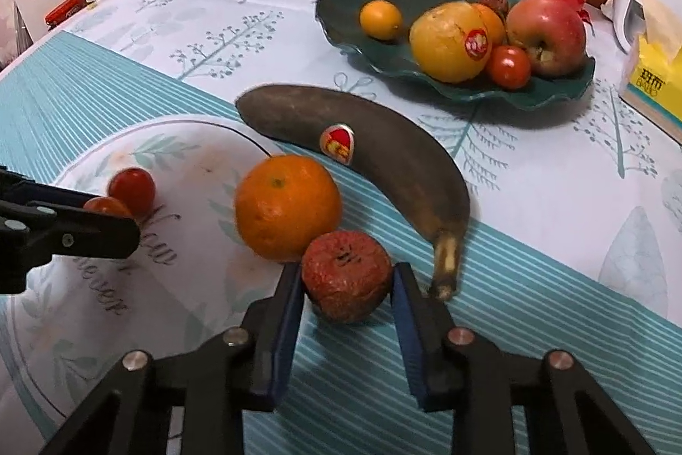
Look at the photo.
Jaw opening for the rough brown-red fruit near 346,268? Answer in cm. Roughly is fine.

3 cm or so.

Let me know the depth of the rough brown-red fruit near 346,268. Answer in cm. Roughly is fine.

Somewhere near 11 cm.

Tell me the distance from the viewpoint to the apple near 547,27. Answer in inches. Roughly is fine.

Close to 8 in.

